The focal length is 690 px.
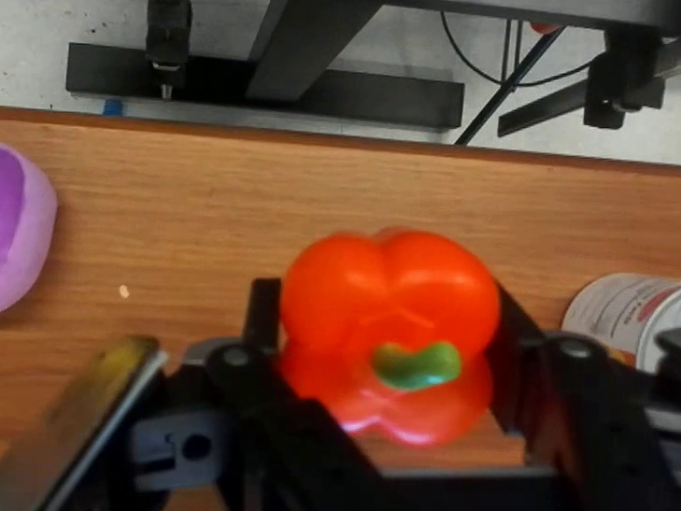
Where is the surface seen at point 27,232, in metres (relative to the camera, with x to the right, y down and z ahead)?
(-0.122, -0.009, 0.255)

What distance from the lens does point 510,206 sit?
32.8 centimetres

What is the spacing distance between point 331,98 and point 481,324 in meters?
0.910

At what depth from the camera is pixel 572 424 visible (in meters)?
0.102

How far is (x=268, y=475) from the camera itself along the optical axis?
0.318 ft

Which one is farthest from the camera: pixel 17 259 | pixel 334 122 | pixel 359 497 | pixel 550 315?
pixel 334 122

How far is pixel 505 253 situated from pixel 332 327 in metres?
0.205

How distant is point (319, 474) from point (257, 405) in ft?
0.070

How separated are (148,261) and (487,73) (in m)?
0.917

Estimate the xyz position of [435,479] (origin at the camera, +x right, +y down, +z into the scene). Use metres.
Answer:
(0.012, 0.029, 0.092)

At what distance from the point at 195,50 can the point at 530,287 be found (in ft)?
2.682

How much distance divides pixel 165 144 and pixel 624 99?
24.4 cm

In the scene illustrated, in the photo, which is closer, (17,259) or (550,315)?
(17,259)

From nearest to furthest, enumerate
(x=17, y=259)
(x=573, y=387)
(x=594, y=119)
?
(x=573, y=387) < (x=17, y=259) < (x=594, y=119)

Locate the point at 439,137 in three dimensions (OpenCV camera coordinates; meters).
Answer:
(0.150, -0.183, 1.085)

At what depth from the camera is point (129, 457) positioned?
9.9cm

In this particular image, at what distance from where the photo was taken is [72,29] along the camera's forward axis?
980mm

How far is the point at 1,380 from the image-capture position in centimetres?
28.6

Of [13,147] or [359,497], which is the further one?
[13,147]

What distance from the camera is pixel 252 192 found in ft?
1.002

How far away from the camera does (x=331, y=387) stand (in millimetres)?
128

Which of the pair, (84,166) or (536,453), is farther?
(84,166)

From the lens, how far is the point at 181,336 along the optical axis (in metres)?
0.303
